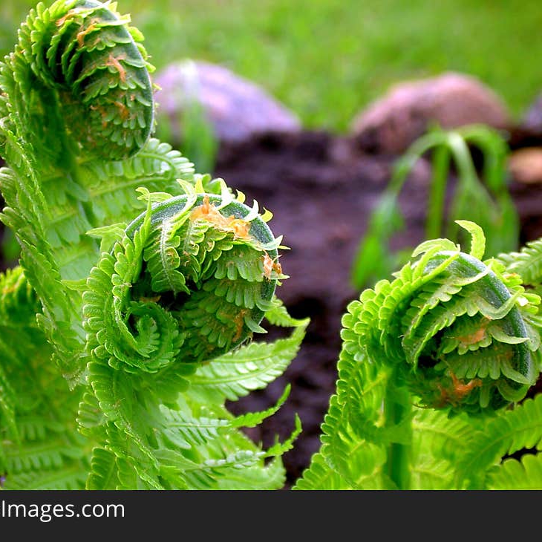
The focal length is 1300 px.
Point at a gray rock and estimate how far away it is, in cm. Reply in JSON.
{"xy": [426, 110], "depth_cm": 142.5}
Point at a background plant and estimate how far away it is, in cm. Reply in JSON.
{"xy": [439, 214], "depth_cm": 91.2}
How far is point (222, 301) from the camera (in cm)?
45.0
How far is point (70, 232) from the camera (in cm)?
49.1
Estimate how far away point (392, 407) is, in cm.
49.4
